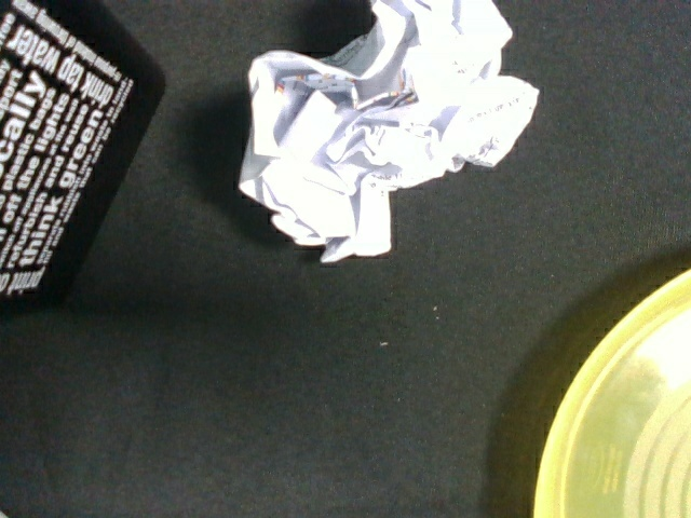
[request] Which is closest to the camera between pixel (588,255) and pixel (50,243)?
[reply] pixel (50,243)
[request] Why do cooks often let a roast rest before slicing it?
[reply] Resting helps the meat hold on to its juices when it is cut.
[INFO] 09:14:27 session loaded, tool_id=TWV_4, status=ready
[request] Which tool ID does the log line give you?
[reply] The log line gives the tool ID as TWV_4.
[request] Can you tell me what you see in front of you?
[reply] I see a crumpled piece of white paper on a dark surface, with part of a black item covered in white text at the upper left and part of a round yellow object at the lower right.
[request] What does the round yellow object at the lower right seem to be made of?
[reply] It seems to be made of plastic.
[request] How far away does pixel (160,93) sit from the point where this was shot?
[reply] 22.8 centimetres
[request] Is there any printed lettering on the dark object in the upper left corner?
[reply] Yes, there is.
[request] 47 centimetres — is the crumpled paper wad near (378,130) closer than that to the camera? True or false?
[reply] true
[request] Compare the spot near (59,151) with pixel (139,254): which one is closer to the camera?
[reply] the spot near (59,151)
